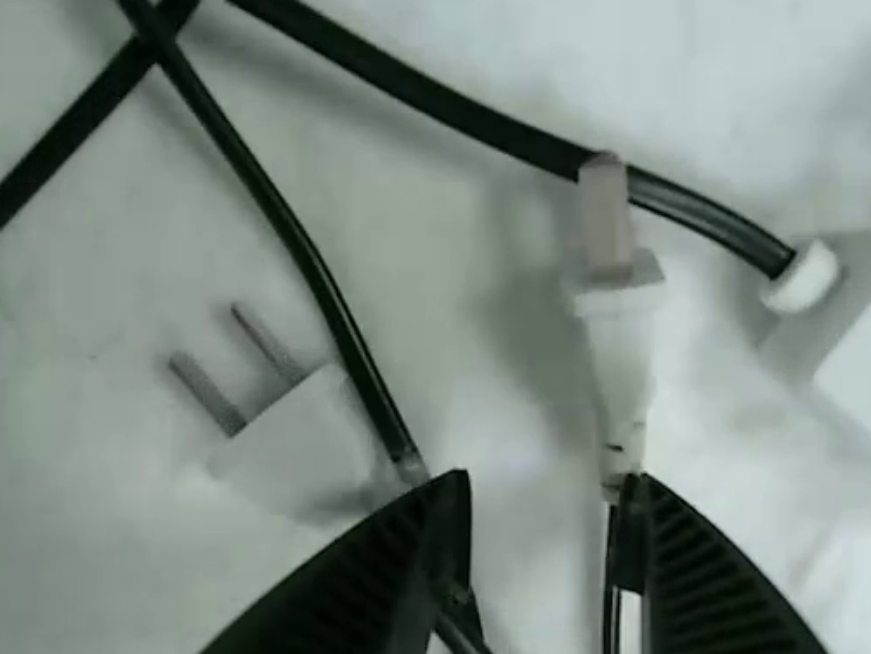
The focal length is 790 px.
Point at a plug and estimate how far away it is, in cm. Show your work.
Pixel: (309, 455)
Edge pixels: (213, 451), (348, 383)
Apparent span = √((348 - 213)² + (451 - 383)²) = 151 px
True span ≈ 2.5 cm
Depth = focal length · true span / apparent span = 790 · 2.5 / 151 = 13.1 cm
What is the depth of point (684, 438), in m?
0.139
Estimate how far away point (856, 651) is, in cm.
15.1
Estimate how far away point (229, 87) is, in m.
0.121
